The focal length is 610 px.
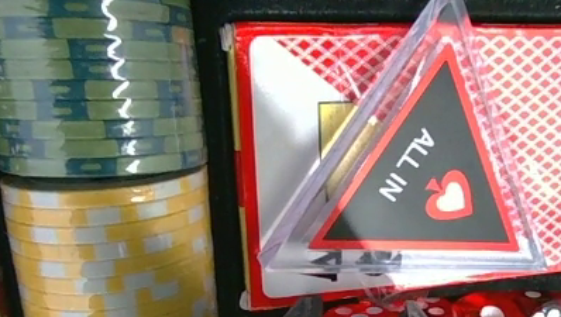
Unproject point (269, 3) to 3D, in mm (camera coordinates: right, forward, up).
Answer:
(-2, 131, 31)

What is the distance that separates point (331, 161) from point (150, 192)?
0.039m

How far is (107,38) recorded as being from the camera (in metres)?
0.112

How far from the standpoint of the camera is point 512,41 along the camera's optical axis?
0.461 ft

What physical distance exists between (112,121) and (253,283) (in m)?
0.051

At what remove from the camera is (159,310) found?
122 mm

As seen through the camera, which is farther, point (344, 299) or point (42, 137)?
point (344, 299)

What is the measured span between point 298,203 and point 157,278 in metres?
0.034

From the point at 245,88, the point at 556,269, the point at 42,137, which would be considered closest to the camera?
the point at 42,137

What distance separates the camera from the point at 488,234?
0.453ft

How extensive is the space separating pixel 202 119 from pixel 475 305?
8.7cm

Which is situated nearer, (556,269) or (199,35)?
(199,35)

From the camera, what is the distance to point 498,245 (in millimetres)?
139

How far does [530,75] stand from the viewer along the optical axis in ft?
0.468

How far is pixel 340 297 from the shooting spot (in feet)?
0.488

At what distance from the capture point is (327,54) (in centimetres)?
13.5

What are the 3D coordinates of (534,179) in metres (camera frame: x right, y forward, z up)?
(0.065, 0.148, -0.005)

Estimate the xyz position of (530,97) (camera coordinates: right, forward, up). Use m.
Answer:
(0.061, 0.144, 0.015)

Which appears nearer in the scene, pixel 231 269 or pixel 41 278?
pixel 41 278

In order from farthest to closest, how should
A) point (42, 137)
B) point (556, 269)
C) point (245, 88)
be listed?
1. point (556, 269)
2. point (245, 88)
3. point (42, 137)

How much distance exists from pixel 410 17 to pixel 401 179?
0.035 metres

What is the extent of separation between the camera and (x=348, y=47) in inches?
5.31

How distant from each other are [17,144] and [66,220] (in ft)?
0.051
